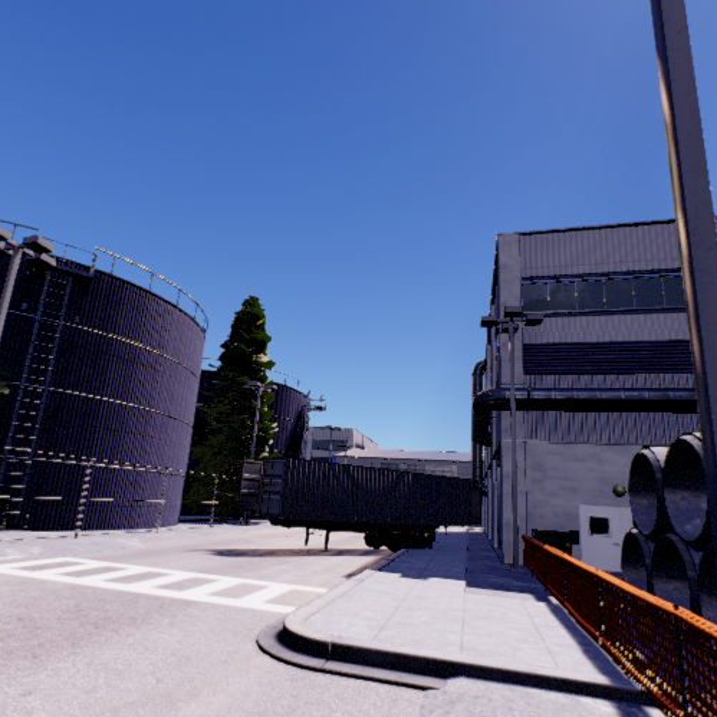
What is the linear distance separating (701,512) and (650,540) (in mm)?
1630

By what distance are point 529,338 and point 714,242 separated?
60.8 feet

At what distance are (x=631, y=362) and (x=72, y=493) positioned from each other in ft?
82.2

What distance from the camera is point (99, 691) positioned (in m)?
4.74

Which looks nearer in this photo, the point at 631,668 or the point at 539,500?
the point at 631,668

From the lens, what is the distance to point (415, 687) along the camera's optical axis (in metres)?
5.50

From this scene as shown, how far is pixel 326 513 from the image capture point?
1867cm

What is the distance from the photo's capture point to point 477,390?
144 feet

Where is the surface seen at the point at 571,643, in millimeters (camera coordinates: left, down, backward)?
(-3384, 4565, -7149)

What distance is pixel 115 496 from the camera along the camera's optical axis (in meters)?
21.3

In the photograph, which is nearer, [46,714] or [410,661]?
[46,714]

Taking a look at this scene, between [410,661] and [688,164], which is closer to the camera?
[688,164]

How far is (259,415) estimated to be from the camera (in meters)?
34.8

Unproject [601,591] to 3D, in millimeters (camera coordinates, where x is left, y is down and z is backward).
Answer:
(-3879, 3756, -7251)

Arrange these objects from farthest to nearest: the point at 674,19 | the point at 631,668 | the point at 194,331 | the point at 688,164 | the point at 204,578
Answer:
the point at 194,331 > the point at 204,578 > the point at 631,668 > the point at 674,19 > the point at 688,164

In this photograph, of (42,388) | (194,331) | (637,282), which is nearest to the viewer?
(42,388)

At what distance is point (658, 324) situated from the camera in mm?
20241

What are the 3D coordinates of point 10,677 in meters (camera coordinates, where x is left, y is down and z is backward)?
(4.01, 3.69, -4.91)

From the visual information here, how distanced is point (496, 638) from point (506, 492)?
12896 millimetres

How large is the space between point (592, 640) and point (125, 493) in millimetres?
21153

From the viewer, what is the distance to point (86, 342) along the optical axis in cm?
2138

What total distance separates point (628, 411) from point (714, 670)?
16405 mm

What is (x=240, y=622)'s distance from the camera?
779cm
